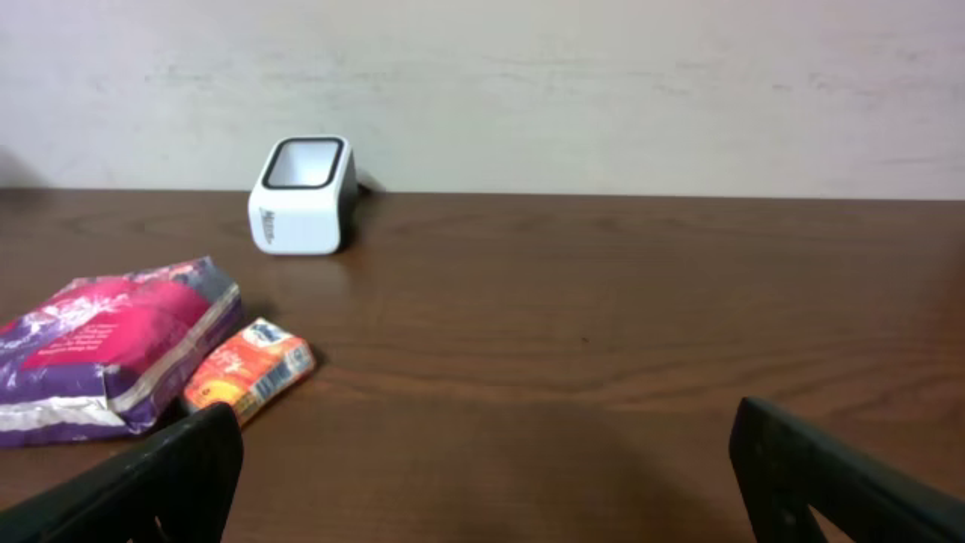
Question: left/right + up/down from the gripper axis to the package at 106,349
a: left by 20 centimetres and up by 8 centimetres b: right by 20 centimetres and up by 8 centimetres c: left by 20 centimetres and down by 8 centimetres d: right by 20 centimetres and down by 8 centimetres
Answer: c

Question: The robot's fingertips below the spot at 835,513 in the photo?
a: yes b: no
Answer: b

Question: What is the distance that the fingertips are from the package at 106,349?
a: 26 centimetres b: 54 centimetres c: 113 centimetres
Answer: a

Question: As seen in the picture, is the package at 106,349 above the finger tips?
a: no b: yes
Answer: b

